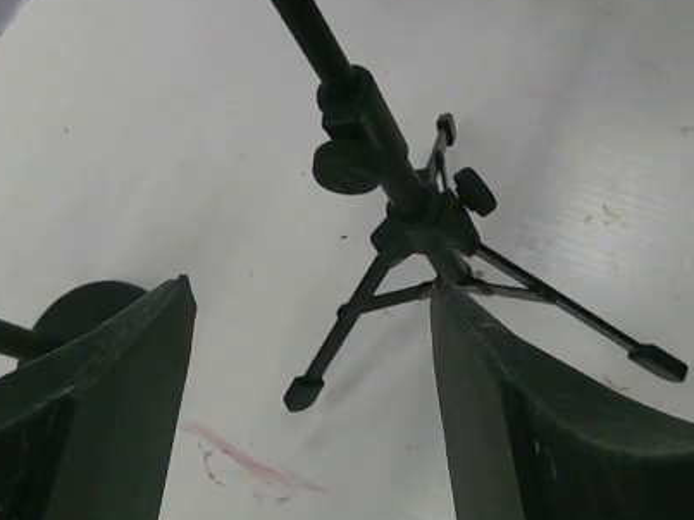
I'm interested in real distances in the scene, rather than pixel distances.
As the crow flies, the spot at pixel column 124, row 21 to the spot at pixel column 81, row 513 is 52cm.
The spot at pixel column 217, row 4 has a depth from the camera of 50cm.
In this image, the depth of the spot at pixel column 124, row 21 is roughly 53cm.
